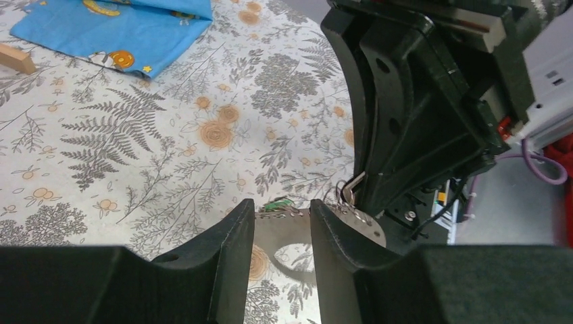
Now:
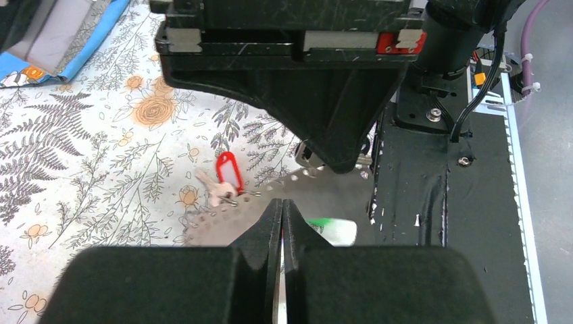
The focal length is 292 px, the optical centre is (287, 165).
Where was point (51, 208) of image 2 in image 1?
[121, 189]
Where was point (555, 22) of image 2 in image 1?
[493, 174]
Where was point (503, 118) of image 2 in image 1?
[448, 231]
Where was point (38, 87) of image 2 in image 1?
[120, 73]
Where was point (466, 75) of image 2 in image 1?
[434, 194]
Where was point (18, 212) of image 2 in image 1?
[93, 183]
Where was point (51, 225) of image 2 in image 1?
[119, 204]
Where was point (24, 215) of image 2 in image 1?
[98, 188]
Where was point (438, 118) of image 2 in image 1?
[411, 219]
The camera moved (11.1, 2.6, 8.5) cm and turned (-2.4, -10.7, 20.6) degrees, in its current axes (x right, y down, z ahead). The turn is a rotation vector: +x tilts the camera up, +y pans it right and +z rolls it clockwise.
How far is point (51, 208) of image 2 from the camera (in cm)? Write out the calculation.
In image 1: (121, 189)
Lens distortion: small
Corrected for the turn = (121, 189) rotated by (2.4, 10.7, -20.6) degrees = (201, 218)
Disparity in x = 201 − 51 = 150 px
Pixels from centre = 201 − 287 = -86 px
Depth = (focal length × move right − pixels from centre × move ahead) ÷ disparity = (292 × 11.1 − (-86) × 8.5) ÷ 150 = (3241.2 − (-731)) ÷ 150 = 3972.2 ÷ 150 = 26.5 cm
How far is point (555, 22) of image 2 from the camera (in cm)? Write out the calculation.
In image 1: (493, 174)
Lens distortion: small
Corrected for the turn = (493, 174) rotated by (2.4, 10.7, -20.6) degrees = (574, 66)
Disparity in y = 66 − 22 = 44 px
Pixels from centre = 66 − 165 = -99 px
Depth = (focal length × move down − pixels from centre × move ahead) ÷ disparity = (292 × 2.6 − (-99) × 8.5) ÷ 44 = (759.2 − (-841.5)) ÷ 44 = 1600.7 ÷ 44 = 36.4 cm
